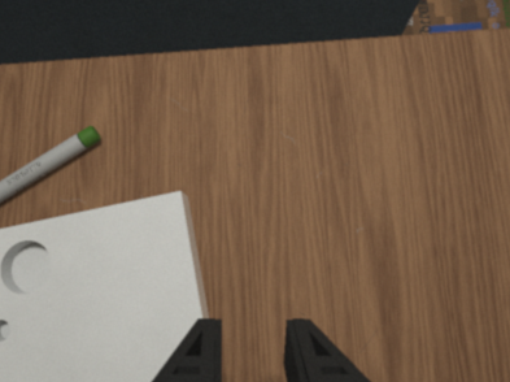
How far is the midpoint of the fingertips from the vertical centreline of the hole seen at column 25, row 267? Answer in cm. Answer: 12 cm.
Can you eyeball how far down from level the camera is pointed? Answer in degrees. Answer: 79 degrees.
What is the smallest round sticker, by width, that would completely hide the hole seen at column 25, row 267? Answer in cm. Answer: 3 cm.
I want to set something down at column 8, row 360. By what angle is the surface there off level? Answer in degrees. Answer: 0 degrees.
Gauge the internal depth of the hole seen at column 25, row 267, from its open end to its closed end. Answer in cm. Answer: 1 cm.
